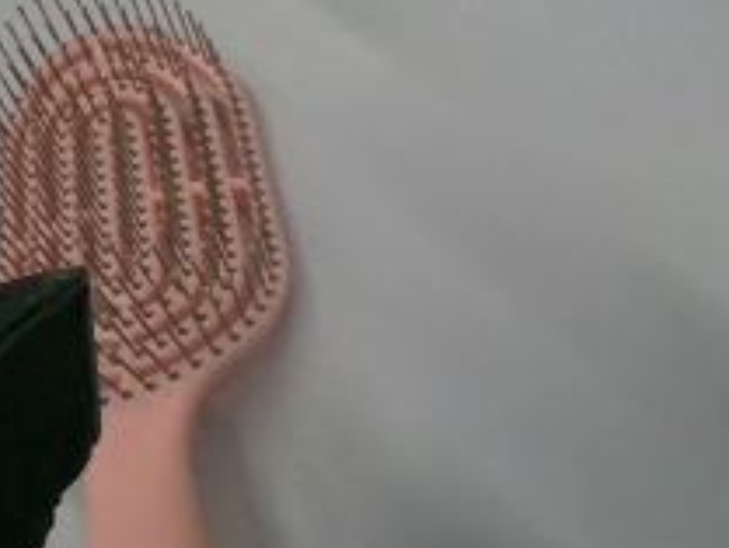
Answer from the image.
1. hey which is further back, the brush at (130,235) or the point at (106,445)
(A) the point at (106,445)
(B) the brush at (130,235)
(B) the brush at (130,235)
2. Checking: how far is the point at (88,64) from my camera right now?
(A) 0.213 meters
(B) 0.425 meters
(A) 0.213 meters
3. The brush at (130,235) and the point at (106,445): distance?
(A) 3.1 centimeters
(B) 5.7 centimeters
(B) 5.7 centimeters
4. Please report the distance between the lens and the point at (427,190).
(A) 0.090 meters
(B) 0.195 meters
(B) 0.195 meters
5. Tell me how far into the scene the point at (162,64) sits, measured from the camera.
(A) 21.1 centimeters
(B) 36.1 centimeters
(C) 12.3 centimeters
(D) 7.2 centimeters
(A) 21.1 centimeters
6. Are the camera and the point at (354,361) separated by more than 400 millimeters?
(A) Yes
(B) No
(B) No
